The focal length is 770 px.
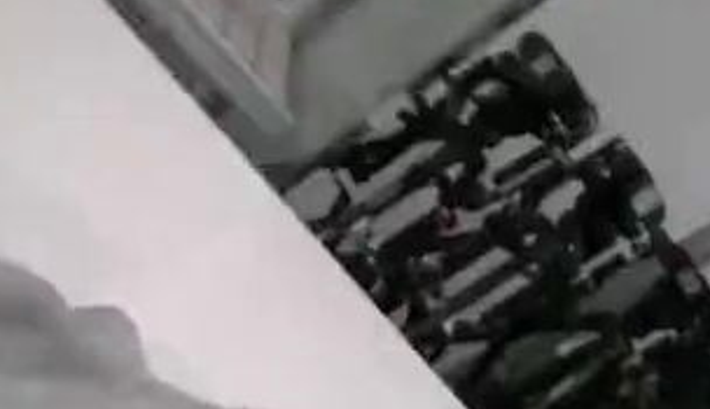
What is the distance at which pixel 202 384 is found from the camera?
0.36 m

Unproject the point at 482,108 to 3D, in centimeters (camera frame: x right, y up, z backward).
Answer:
(19.3, 14.2, -118.6)

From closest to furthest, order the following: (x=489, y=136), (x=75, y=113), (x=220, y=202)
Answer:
1. (x=75, y=113)
2. (x=220, y=202)
3. (x=489, y=136)

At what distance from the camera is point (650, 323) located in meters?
1.43

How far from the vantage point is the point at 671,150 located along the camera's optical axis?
1.74m

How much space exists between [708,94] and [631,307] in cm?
54.2

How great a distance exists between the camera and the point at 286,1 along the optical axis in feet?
4.20

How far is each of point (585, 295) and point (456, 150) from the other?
0.51 metres

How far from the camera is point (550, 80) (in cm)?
111.8

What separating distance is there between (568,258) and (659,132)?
21.92 inches

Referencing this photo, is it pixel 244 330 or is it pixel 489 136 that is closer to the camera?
pixel 244 330

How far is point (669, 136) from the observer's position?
67.53 inches

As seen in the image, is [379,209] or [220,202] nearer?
[220,202]

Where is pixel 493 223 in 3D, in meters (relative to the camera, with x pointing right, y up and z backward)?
(0.220, -0.032, -1.223)

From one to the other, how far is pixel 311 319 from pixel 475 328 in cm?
100.2

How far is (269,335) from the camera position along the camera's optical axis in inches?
17.73

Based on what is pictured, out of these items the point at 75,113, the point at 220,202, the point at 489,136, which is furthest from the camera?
the point at 489,136

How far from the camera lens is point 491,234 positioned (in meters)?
1.24

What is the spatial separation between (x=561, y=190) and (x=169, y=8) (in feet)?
2.41

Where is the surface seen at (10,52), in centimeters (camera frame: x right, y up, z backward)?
(-17.3, 7.5, -39.5)

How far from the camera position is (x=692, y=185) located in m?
1.79

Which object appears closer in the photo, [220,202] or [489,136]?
[220,202]

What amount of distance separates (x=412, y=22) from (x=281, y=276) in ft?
1.89
